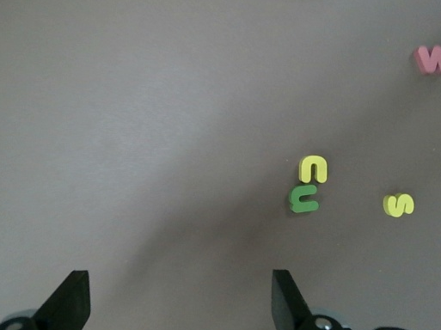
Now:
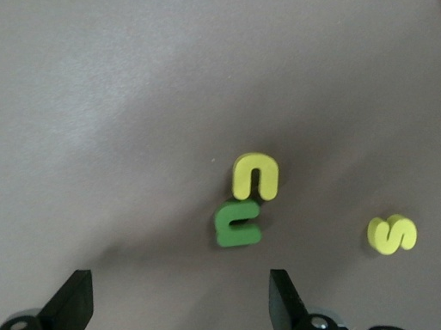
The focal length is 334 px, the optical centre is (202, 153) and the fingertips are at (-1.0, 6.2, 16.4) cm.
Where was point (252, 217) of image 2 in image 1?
[312, 194]
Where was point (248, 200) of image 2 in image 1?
[309, 183]
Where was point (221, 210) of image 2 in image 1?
[293, 190]
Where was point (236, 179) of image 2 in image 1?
[302, 170]
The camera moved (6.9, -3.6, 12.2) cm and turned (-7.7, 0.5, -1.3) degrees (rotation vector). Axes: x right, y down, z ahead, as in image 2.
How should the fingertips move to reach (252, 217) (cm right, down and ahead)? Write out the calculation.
Same point in image 1: (312, 194)
Lens distortion: small
Corrected for the turn = (312, 194) rotated by (7.7, -0.5, 1.3) degrees = (307, 151)
Disparity in y = 151 − 217 = -66 px
Pixels from centre = 151 − 153 = -2 px
Depth = (focal length × move down − pixels from centre × move ahead) / disparity = (334 × (-3.6) − (-2) × 12.2) / (-66) = (-1202.4 − (-24.4)) / (-66) = -1178 / (-66) = 17.8 cm
Right of the camera = (x − centre x) × depth / focal length = (252 − 202) × 17.8 / 334 = 2.7 cm
Down from the camera = (y − centre y) × depth / focal length = (217 − 153) × 17.8 / 334 = 3.4 cm
From the fingertips = (right, down, depth) − fingertips = (2.7, 3.4, 17.8) − (-1.0, 6.2, 16.4) = (3.7, -2.8, 1.4) cm
Between the fingers? no
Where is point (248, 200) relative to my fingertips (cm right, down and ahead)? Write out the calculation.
Same point in image 1: (309, 183)
Lens distortion: small
Corrected for the turn = (309, 183) rotated by (7.7, -0.5, 1.3) degrees = (305, 140)
Disparity in y = 140 − 200 = -60 px
Pixels from centre = 140 − 153 = -13 px
Depth = (focal length × move down − pixels from centre × move ahead) / disparity = (334 × (-3.6) − (-13) × 12.2) / (-60) = (-1202.4 − (-158.6)) / (-60) = -1043.8 / (-60) = 17.4 cm
Right of the camera = (x − centre x) × depth / focal length = (248 − 202) × 17.4 / 334 = 2.4 cm
Down from the camera = (y − centre y) × depth / focal length = (200 − 153) × 17.4 / 334 = 2.4 cm
From the fingertips = (right, down, depth) − fingertips = (2.4, 2.4, 17.4) − (-1.0, 6.2, 16.4) = (3.4, -3.8, 1.0) cm
Between the fingers? no
